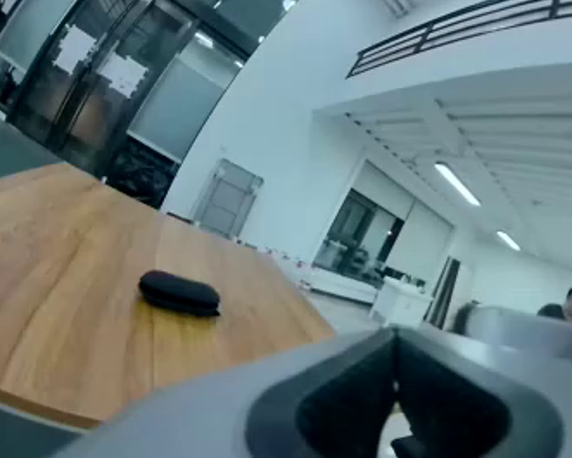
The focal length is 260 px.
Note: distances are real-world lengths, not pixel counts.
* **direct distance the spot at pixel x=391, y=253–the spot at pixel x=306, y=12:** 4.34 m
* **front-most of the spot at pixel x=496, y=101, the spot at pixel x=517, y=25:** the spot at pixel x=517, y=25
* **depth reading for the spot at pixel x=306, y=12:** 3.05 m
